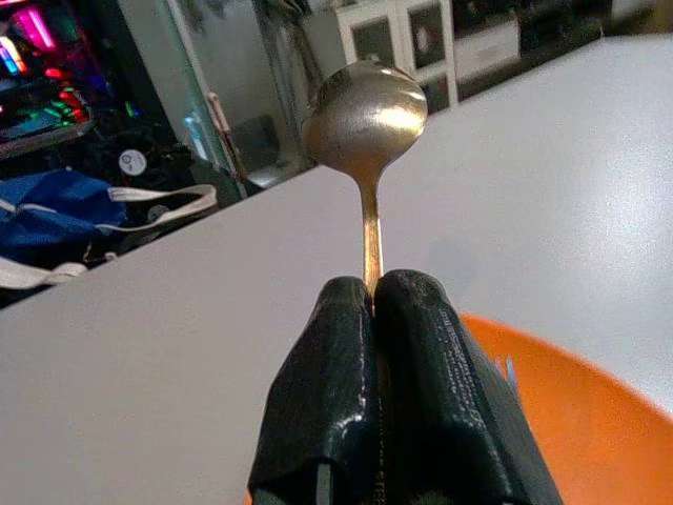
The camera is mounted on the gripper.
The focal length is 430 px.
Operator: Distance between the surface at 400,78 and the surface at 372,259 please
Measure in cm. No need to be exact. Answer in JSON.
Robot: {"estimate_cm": 6}
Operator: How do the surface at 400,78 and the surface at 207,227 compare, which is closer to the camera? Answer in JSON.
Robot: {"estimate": "surface at 400,78"}
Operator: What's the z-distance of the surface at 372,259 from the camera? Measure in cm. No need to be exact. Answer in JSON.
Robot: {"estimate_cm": 12}
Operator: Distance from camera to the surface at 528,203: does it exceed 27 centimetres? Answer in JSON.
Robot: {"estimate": true}
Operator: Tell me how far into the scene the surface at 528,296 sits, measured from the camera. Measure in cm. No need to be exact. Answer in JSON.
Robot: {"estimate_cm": 32}
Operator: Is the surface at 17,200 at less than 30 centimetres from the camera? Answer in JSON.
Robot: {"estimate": false}
